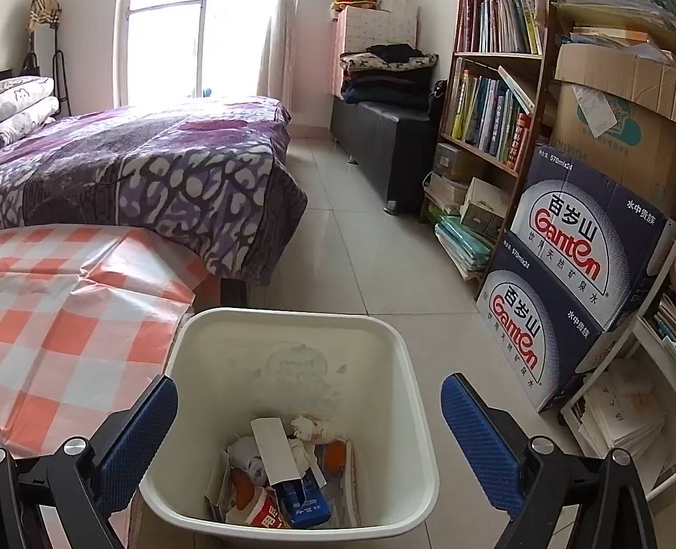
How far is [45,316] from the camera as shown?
257 mm

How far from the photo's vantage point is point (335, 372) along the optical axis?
37.6cm

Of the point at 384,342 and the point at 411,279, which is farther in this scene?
the point at 411,279

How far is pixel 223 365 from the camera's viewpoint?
1.140 ft

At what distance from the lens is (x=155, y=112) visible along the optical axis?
40.58 inches

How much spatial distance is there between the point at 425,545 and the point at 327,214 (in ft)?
3.475

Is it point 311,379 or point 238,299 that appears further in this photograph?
point 238,299

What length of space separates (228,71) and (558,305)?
258.0 cm

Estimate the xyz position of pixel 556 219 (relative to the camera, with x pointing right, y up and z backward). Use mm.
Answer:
(449, 116, -550)

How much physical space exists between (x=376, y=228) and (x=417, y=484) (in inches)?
38.84

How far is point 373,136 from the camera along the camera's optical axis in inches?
51.64

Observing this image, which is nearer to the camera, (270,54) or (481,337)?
(481,337)

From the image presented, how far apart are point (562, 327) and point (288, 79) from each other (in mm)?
2263

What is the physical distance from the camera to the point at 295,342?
1.131ft

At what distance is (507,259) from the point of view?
703mm

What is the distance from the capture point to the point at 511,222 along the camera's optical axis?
72.4cm

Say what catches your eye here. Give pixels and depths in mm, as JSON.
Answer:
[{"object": "white bin", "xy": [413, 395], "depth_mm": 266}, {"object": "tiled floor", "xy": [354, 261], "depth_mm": 938}]

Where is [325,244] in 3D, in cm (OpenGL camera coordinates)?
(-3.9, 9.1, -99.5)
